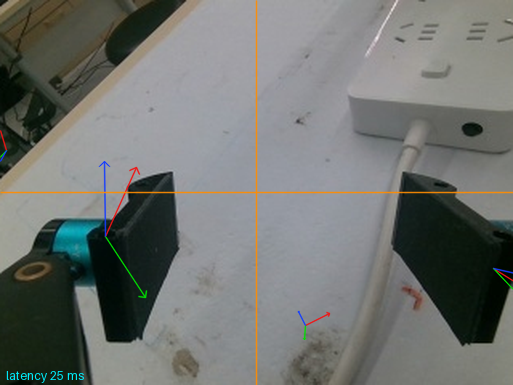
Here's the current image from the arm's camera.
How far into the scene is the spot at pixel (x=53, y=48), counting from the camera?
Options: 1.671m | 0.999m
1.671m
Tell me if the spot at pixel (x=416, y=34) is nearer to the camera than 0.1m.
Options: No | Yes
No
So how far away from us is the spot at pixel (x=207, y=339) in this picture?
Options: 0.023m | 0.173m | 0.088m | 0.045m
0.173m
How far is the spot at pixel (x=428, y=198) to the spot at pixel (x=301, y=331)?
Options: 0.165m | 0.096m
0.096m
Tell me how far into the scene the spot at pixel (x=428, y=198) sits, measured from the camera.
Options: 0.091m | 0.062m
0.091m
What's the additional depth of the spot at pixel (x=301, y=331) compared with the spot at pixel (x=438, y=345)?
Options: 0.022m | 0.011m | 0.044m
0.022m
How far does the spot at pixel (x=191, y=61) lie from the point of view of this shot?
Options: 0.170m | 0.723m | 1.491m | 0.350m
0.350m
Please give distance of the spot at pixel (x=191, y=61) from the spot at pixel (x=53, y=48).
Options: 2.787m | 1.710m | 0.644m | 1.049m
1.710m
